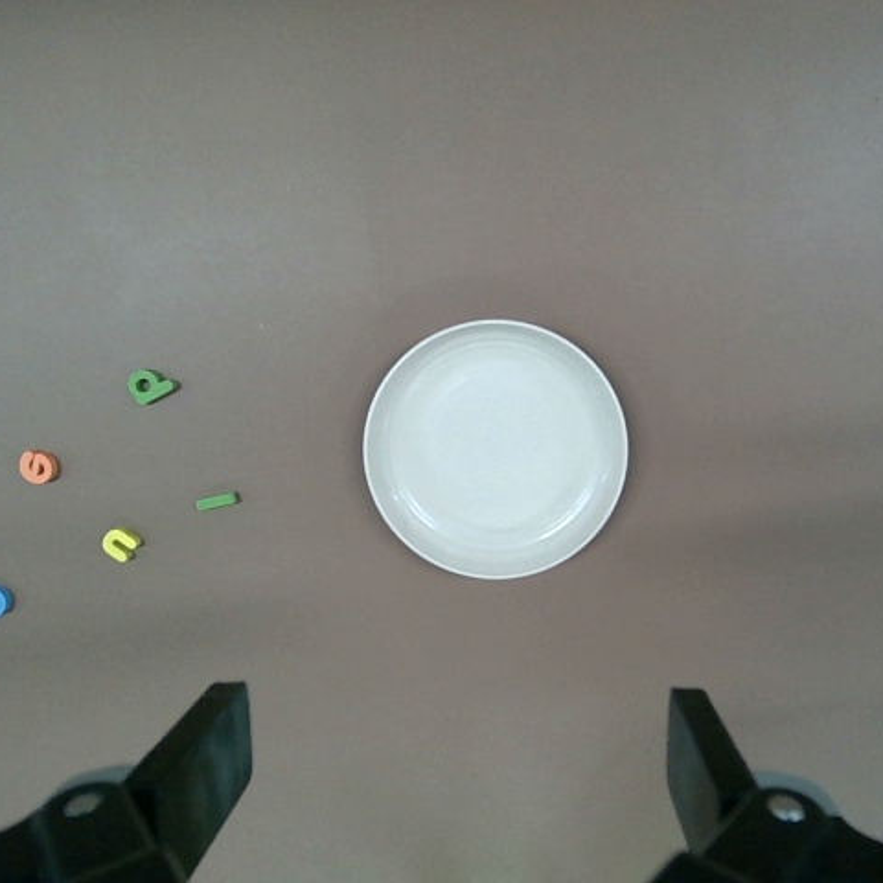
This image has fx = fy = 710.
**What's the actual width across the beige plate near [493, 451]?**
7.8 inches

**distance camera the beige plate near [493, 451]**
21.8 inches

